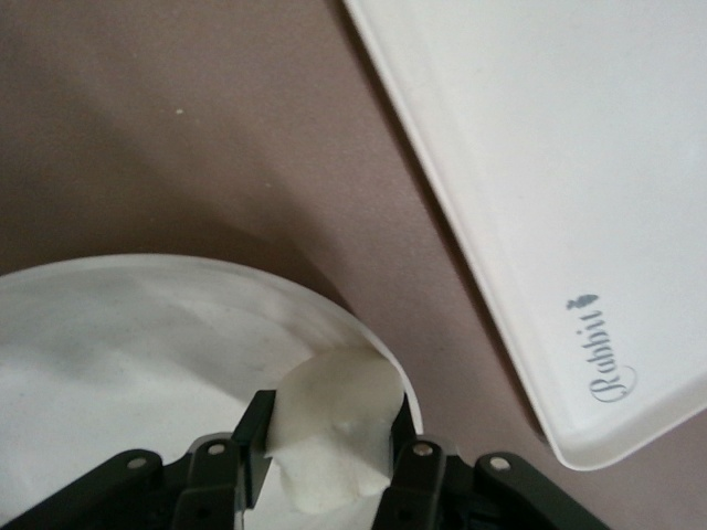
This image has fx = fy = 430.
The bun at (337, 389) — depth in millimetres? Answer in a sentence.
I'd say 138 mm.

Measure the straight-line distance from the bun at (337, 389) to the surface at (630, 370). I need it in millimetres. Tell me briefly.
Estimated: 164 mm.

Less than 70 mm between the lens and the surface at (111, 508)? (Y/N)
N

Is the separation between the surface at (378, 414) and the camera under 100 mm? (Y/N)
N

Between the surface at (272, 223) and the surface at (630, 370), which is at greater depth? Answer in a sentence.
The surface at (630, 370) sits farther back.

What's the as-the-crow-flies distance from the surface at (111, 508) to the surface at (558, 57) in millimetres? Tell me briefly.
Approximately 180 mm.

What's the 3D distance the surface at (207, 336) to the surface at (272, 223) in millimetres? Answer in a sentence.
They're about 47 mm apart.

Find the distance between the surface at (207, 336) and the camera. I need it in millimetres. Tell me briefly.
About 153 mm from the camera.

